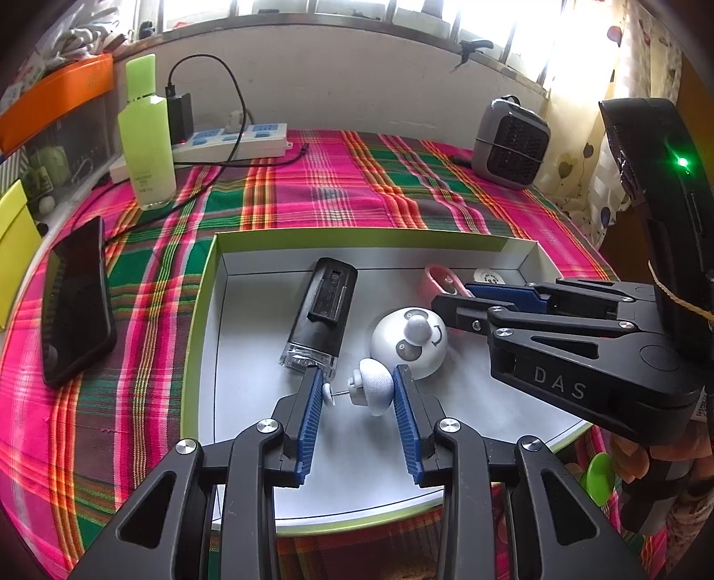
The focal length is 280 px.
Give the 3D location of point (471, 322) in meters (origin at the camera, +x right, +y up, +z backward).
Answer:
(0.057, -0.010, -0.128)

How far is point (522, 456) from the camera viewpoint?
5.7 cm

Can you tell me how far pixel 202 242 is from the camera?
0.593ft

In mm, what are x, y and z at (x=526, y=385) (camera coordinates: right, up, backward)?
(58, -28, -78)

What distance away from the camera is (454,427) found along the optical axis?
73 mm

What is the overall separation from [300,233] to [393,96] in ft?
1.50

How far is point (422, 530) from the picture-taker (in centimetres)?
9.2

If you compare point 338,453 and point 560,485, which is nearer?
point 560,485

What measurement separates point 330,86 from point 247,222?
1.230 ft

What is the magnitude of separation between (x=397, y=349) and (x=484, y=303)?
0.05m

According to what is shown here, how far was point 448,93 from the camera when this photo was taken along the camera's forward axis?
418 millimetres

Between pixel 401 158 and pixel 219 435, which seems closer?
pixel 219 435

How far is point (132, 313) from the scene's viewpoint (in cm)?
13.5

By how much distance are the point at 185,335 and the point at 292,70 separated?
1.545 feet

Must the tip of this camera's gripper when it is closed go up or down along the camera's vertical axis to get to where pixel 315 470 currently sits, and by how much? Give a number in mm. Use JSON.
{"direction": "down", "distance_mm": 40}

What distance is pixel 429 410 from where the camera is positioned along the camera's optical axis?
0.08 meters

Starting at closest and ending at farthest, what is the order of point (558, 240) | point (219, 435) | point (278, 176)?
point (219, 435)
point (278, 176)
point (558, 240)

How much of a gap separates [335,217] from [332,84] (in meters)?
0.36

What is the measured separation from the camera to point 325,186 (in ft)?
0.84

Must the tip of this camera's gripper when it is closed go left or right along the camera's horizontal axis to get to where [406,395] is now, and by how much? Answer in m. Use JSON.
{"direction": "right", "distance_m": 0.018}

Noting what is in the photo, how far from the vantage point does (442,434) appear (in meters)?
0.07

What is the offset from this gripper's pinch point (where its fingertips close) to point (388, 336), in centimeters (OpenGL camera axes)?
(1.6, 1.8, -0.5)

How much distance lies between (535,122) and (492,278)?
0.988ft

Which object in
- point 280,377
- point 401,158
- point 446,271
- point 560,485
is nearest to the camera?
point 560,485

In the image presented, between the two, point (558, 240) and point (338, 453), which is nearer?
point (338, 453)

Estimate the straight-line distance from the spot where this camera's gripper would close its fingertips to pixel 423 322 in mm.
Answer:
41

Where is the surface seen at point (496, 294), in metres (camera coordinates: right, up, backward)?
(0.084, 0.006, -0.150)
